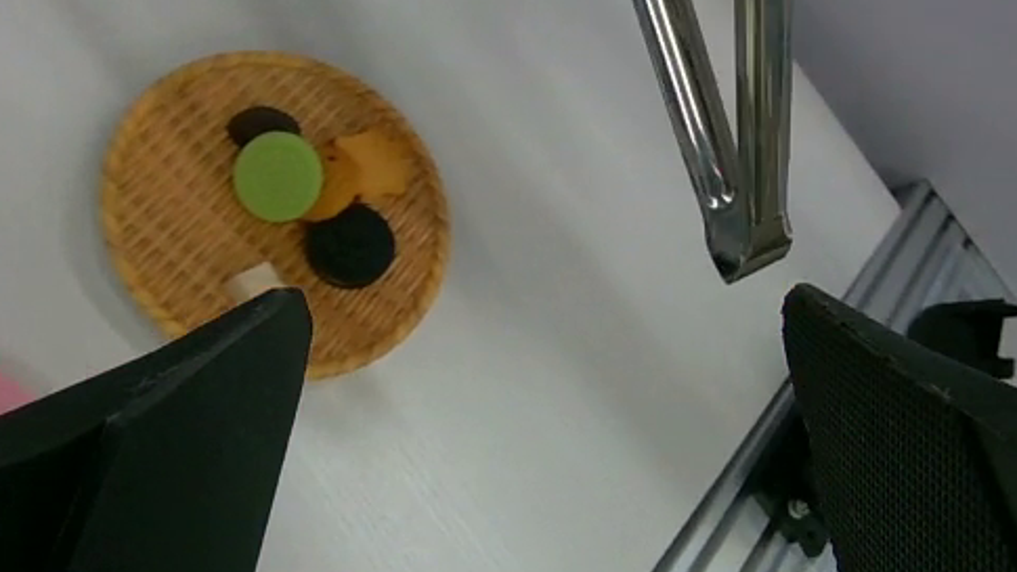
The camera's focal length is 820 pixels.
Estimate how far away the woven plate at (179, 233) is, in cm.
40.8
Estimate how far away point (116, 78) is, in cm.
41.6
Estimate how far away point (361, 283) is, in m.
0.42
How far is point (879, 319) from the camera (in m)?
0.68
